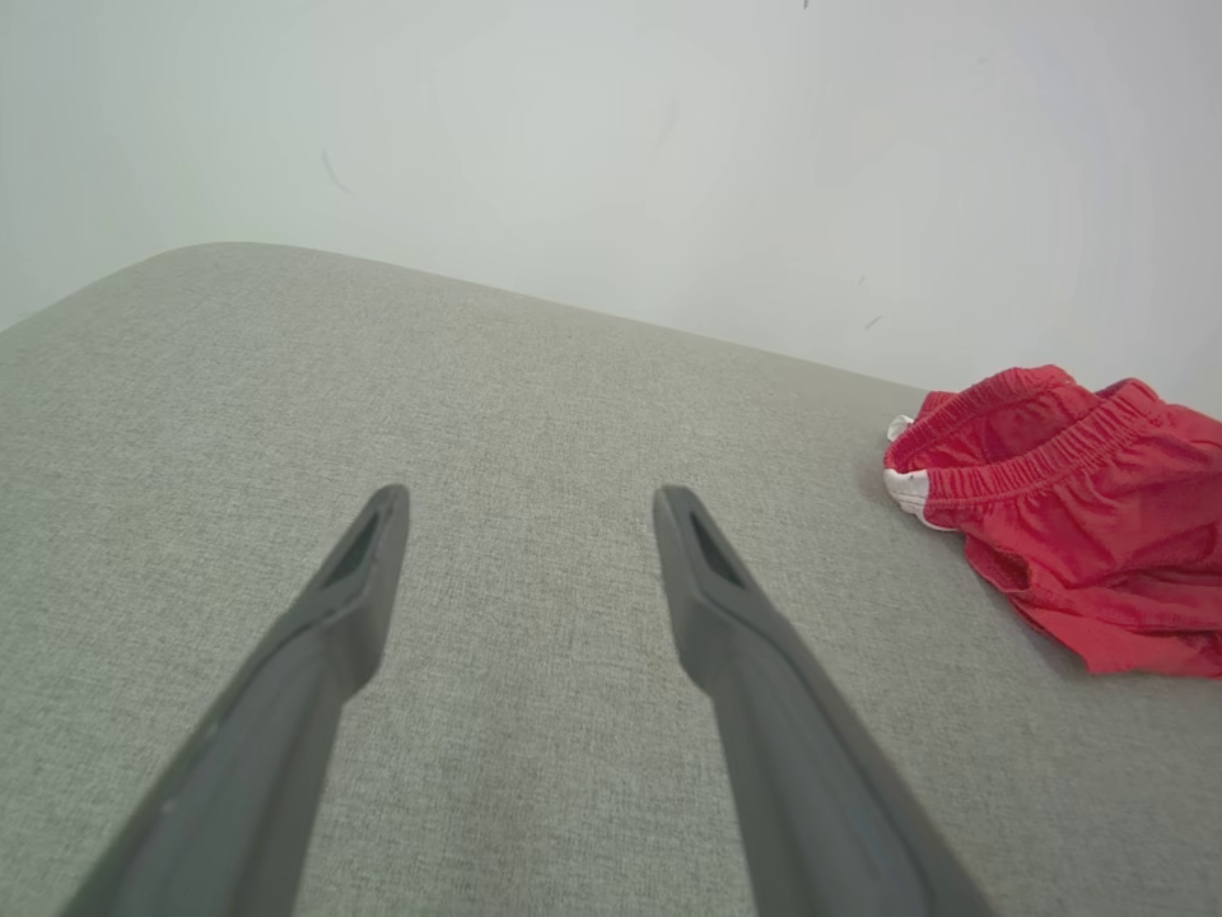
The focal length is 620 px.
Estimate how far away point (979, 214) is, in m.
0.56
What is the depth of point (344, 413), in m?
0.28
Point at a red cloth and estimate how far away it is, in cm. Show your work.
Location: (1127, 513)
Edges: (1034, 623), (1204, 415)
Apparent size = √((1204 - 1034)² + (623 - 415)²) = 269 px
True size ≈ 10.7 cm
Depth = focal length × true size / apparent size = 620 × 10.7 / 269 = 24.7 cm
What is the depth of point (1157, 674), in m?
0.24
